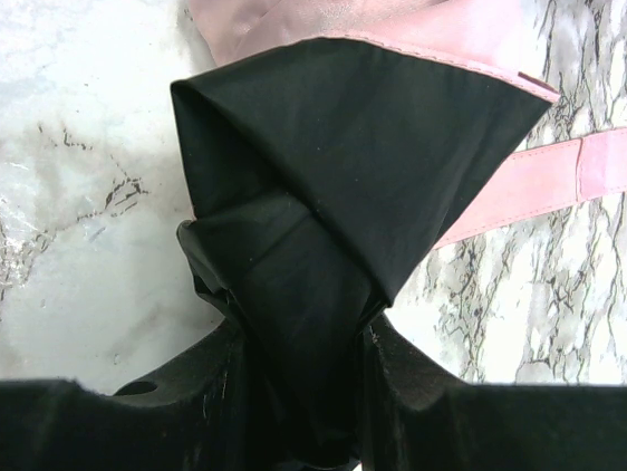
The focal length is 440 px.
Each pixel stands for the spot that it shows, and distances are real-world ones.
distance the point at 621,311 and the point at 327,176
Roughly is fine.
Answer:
About 219 mm.
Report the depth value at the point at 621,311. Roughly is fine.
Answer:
About 223 mm.
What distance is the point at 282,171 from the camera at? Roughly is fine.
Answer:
About 80 mm.
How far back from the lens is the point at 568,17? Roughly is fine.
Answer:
About 179 mm.
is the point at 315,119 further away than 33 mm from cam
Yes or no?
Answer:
Yes.
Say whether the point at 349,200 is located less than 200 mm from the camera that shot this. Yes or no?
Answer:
Yes.
